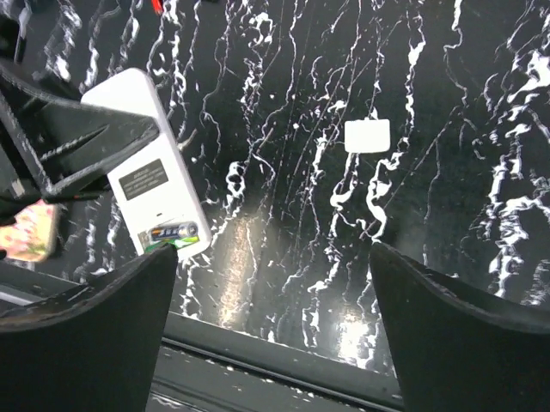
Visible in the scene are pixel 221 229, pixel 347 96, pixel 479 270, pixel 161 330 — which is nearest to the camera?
pixel 161 330

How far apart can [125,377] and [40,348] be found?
0.140 ft

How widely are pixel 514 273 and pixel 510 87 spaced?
0.196 metres

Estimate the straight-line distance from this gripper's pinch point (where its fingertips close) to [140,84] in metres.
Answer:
0.155

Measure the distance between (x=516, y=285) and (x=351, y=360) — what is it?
0.189 meters

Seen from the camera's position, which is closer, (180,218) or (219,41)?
(180,218)

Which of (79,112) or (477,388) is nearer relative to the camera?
(477,388)

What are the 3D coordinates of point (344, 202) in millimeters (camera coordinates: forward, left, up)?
(385, -75, 9)

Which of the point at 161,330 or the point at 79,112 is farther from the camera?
the point at 79,112

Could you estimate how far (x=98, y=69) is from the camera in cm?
47.0

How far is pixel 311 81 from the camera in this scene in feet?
1.315

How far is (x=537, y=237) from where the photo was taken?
33.9 centimetres

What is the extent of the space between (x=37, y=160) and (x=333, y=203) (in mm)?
280

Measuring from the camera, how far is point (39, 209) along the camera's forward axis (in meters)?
0.469

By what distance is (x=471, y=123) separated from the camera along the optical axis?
0.359 metres

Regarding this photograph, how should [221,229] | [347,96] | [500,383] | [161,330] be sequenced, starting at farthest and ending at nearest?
[221,229]
[347,96]
[161,330]
[500,383]

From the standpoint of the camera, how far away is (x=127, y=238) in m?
0.445

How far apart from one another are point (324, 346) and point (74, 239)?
1.196 feet

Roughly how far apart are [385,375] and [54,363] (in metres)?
0.373

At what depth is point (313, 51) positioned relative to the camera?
402 mm

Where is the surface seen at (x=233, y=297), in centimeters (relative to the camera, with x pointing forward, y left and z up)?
(40.8, 5.5, -10.7)

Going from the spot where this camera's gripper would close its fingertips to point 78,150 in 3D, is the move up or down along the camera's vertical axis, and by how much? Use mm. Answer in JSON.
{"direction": "up", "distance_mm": 59}

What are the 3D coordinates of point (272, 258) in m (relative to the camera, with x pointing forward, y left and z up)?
(0.400, 0.007, -0.058)

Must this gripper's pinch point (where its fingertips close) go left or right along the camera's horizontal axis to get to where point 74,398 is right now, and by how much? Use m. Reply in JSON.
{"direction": "left", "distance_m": 0.044}

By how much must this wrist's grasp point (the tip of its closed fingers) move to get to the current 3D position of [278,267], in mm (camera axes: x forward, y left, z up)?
(249, -1, -49)

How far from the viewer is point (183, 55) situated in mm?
442

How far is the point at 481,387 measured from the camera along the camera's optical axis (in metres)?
0.071
